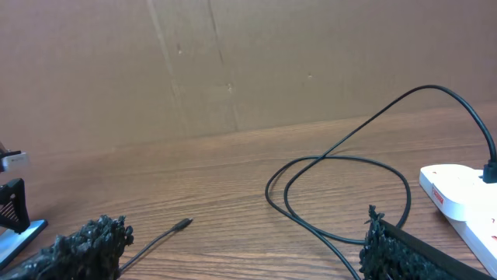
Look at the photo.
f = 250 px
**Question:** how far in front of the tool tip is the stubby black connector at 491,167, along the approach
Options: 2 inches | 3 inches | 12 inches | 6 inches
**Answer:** 6 inches

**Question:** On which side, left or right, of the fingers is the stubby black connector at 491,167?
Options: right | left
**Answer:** right

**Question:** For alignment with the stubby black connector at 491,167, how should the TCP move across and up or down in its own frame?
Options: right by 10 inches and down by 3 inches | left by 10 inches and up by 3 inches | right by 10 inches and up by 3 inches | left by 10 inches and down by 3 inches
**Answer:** right by 10 inches and down by 3 inches

